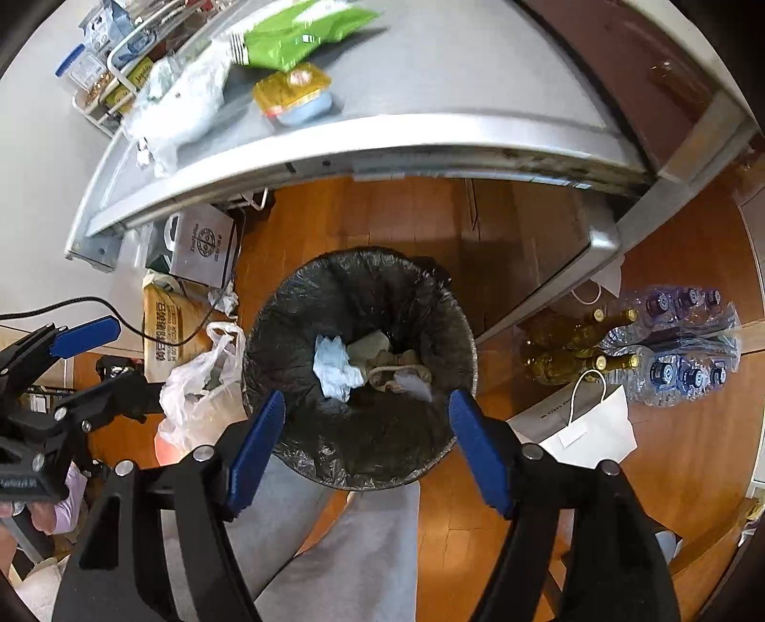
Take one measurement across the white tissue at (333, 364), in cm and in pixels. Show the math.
Actual size ≈ 11.1 cm
Edges: (321, 337), (348, 397)
Apparent size = sqrt((348 - 321)^2 + (397 - 337)^2) = 66 px
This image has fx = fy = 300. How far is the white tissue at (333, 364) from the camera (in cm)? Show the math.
Distance from the camera = focal length * actual size / apparent size = 300 * 11.1 / 66 = 50.5 cm
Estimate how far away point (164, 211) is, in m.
0.144
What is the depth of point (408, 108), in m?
0.106
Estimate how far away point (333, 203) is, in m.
0.924
